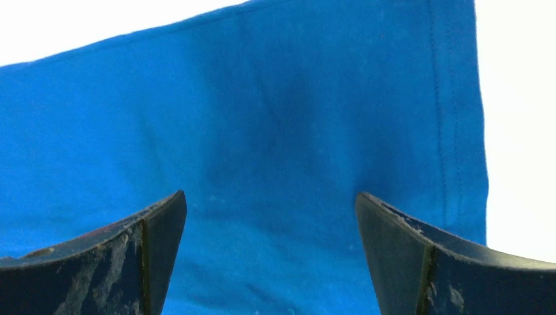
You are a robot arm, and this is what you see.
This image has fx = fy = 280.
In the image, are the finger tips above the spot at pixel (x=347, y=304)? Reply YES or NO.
YES
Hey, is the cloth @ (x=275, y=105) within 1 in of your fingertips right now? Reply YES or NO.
NO
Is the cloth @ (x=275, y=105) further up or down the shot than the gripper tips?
up
